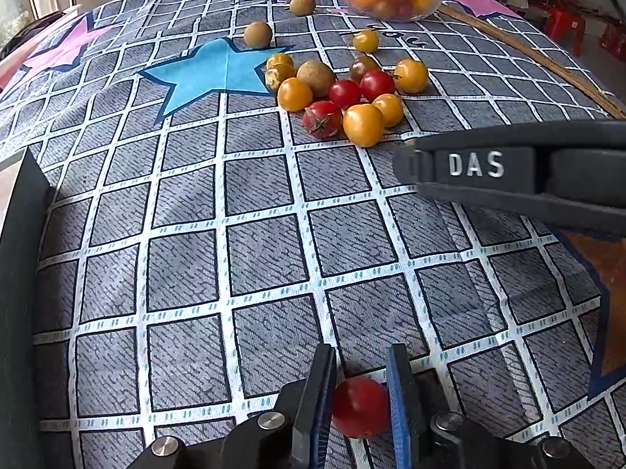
If a printer prints this photo starting from its top edge, which of the orange tomato located at (x=362, y=122) or the red cherry tomato located at (x=359, y=400) gets printed first?
=> The orange tomato
Suppose the picture is drawn on a screen starting at its bottom row. Which shows up first, the orange tomato located at (x=362, y=122) or the red cherry tomato located at (x=359, y=400)?
=> The red cherry tomato
For the orange tomato located at (x=362, y=122) and the red cherry tomato located at (x=359, y=400) to be equally far from the camera by moving only the red cherry tomato located at (x=359, y=400), should the red cherry tomato located at (x=359, y=400) go toward the camera or away from the camera?
=> Away from the camera
Suppose the orange tomato located at (x=362, y=122) were placed in the red cherry tomato located at (x=359, y=400)'s spot. Would it appear larger in the camera image than it does now?
=> Yes
